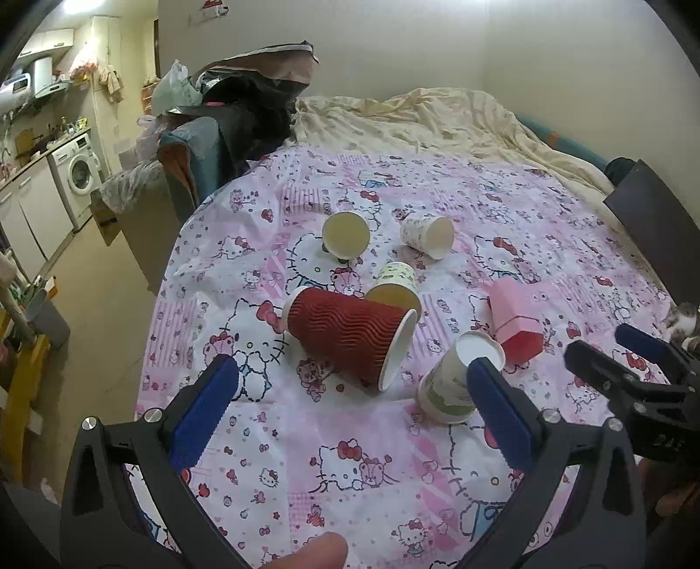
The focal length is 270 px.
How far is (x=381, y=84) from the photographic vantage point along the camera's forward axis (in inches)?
50.93

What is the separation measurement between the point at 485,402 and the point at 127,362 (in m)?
1.249

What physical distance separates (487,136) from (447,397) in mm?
1350

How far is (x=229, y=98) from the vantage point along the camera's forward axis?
0.821 m

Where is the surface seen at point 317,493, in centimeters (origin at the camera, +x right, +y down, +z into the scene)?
(-3.0, 18.5, 17.9)

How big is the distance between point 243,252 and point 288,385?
233mm

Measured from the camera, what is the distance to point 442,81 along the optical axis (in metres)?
1.291

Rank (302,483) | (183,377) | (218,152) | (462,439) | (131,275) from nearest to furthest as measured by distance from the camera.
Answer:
(302,483)
(462,439)
(183,377)
(218,152)
(131,275)

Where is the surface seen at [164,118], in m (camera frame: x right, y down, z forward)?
(-0.569, -0.493, 0.561)

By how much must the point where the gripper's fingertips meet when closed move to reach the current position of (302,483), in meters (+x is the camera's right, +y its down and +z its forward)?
(-0.042, 0.143, 0.054)

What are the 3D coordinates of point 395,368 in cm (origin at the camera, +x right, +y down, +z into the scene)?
(4.8, 9.7, 28.5)

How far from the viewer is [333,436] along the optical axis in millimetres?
227

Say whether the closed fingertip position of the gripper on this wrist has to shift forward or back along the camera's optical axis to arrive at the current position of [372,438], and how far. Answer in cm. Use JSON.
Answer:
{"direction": "forward", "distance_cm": 9.9}

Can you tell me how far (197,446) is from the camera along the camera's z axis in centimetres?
6.6

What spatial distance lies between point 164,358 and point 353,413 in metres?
0.246

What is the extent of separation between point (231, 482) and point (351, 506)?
10.6 centimetres

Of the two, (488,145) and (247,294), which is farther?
(488,145)

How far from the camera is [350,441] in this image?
0.738ft

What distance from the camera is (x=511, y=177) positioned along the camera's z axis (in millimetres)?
776

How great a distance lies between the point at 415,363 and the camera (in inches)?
11.70

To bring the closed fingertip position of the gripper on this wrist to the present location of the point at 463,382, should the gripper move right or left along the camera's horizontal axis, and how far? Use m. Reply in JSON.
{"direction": "right", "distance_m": 0.096}

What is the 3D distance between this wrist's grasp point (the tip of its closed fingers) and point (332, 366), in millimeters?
172

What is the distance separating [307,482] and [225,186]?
48.8 cm

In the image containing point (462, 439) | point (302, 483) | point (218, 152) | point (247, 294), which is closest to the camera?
point (302, 483)

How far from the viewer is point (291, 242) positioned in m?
0.417

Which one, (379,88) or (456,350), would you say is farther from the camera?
(379,88)

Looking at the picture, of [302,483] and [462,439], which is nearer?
[302,483]
